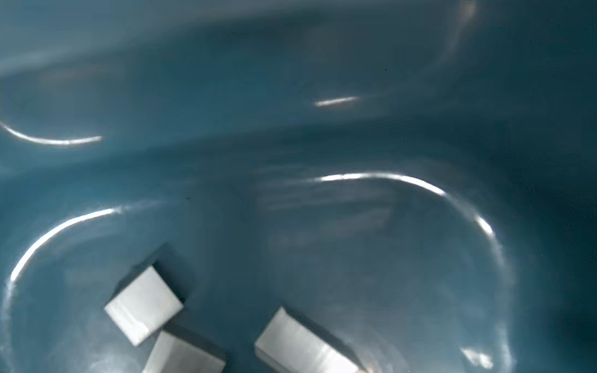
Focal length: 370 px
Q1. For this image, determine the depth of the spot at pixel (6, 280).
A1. 7.8cm

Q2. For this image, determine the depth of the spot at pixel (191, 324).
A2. 8.8cm

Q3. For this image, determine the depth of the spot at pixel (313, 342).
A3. 9.4cm

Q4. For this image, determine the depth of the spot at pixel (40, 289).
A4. 8.0cm

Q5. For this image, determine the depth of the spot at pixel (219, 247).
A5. 8.9cm

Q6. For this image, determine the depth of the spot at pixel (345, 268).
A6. 9.5cm

